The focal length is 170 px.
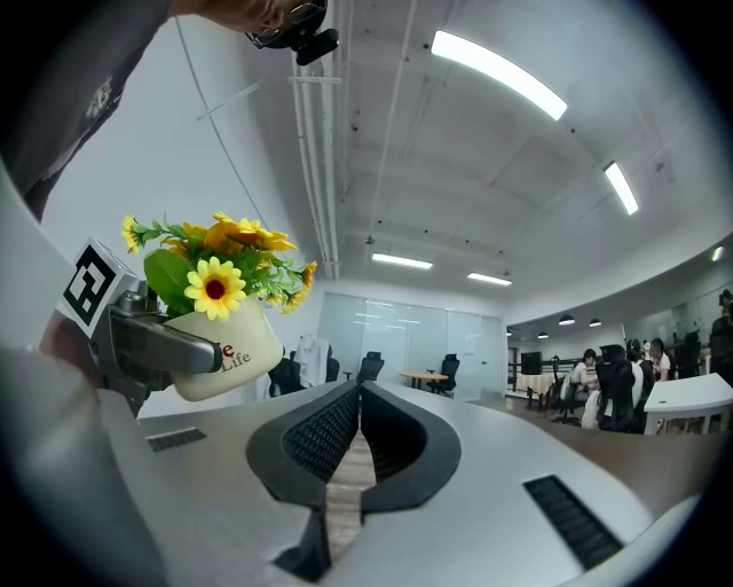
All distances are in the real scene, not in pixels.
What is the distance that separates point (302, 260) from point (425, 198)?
8.534 ft

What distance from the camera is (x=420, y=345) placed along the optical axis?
4.19m

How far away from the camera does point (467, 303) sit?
4.66 m

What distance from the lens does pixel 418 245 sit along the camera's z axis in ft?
13.00

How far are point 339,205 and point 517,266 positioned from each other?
4.99 meters

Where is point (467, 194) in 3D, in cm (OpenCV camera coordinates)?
(184.9, -179.9, 262.1)

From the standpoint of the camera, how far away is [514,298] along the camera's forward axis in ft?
14.50

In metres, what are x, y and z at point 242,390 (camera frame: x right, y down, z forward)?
(-1.325, 1.039, 1.479)

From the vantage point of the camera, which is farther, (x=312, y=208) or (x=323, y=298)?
(x=323, y=298)

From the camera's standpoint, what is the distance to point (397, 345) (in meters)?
4.14

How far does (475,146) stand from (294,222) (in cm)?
293.7

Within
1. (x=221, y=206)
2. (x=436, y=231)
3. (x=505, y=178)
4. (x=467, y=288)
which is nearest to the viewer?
(x=221, y=206)

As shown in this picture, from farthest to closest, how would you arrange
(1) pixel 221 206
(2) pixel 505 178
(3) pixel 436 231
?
(3) pixel 436 231, (2) pixel 505 178, (1) pixel 221 206

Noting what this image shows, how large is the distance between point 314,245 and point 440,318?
3698mm

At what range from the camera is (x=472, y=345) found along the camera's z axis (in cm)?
429.7

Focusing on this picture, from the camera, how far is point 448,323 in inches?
174.23

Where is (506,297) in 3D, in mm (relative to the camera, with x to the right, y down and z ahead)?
(4596, 131, 4732)

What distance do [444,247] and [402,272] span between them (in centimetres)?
135.0

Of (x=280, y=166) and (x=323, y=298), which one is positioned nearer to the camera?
(x=280, y=166)

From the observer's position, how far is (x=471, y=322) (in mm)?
4493

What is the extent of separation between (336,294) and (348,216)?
1929 millimetres

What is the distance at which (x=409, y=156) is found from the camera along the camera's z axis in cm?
222.1

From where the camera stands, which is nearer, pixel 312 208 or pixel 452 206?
pixel 312 208
